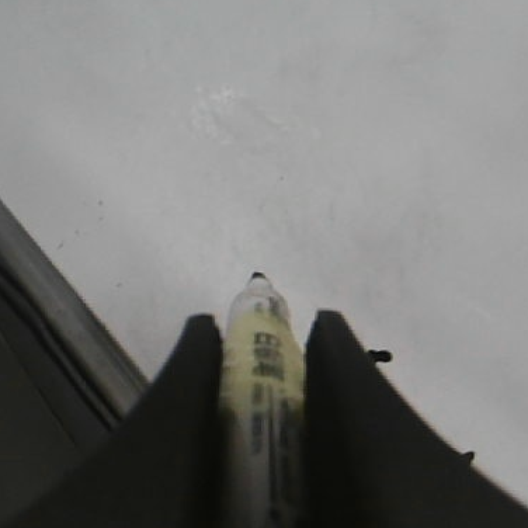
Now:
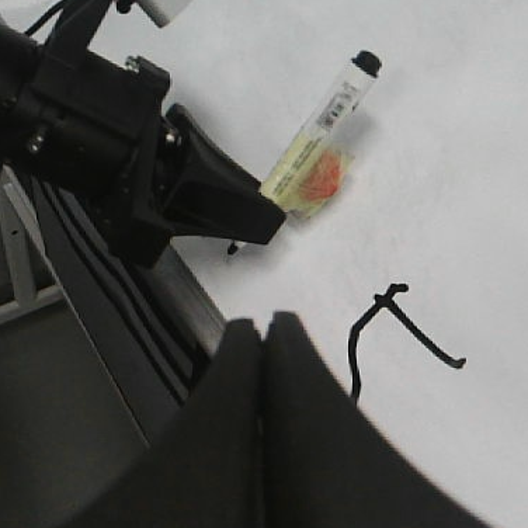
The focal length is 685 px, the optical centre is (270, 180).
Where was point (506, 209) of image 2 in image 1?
[506, 256]
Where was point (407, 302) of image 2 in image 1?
[387, 374]
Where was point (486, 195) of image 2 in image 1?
[479, 237]
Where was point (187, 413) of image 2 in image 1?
on the gripper
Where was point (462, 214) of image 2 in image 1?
[450, 261]
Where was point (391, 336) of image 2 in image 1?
hidden
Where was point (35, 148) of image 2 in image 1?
moved
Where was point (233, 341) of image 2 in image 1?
on the gripper
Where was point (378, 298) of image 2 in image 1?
hidden
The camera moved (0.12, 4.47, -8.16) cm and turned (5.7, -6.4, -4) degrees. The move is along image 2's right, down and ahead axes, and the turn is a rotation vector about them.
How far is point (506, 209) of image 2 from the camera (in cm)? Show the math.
Same point in image 1: (506, 256)
Lens distortion: small
Without the rotation = (506, 256) rotated by (-5.7, 6.4, 4) degrees = (592, 352)
Disparity in y = 352 - 209 = 143 px
Pixels from centre = 352 - 180 = 172 px
Depth = (focal length × move down - pixels from centre × move ahead) / disparity = (685 × 4.47 - 172 × (-8.16)) / 143 = (3061.95 - (-1403.52)) / 143 = 4465.47 / 143 = 31.2 cm
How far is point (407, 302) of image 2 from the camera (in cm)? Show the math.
Same point in image 1: (387, 374)
Lens distortion: small
Without the rotation = (387, 374) rotated by (-5.7, 6.4, 4) degrees = (456, 467)
Disparity in y = 467 - 302 = 165 px
Pixels from centre = 467 - 180 = 287 px
Depth = (focal length × move down - pixels from centre × move ahead) / disparity = (685 × 4.47 - 287 × (-8.16)) / 165 = (3061.95 - (-2341.92)) / 165 = 5403.87 / 165 = 32.8 cm
